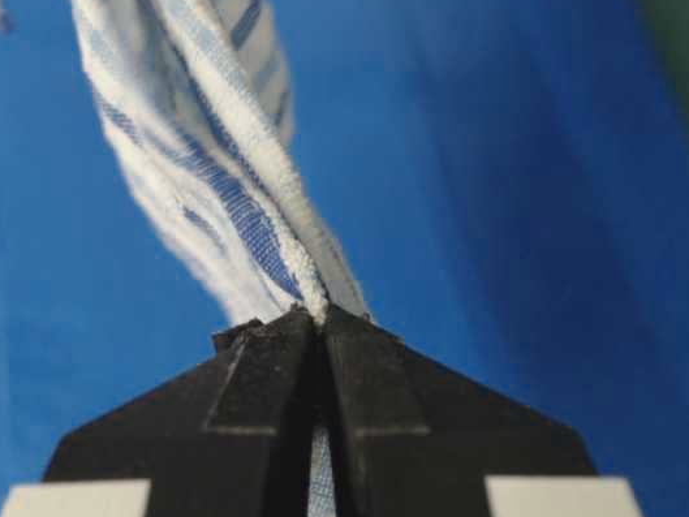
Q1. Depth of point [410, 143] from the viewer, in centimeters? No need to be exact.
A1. about 49 cm

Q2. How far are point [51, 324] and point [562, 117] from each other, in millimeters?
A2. about 314 mm

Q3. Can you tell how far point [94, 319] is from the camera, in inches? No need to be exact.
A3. about 17 in

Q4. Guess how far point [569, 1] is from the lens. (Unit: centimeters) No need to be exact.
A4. about 55 cm

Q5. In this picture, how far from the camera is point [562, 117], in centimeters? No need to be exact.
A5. about 51 cm

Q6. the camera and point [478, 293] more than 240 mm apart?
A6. yes

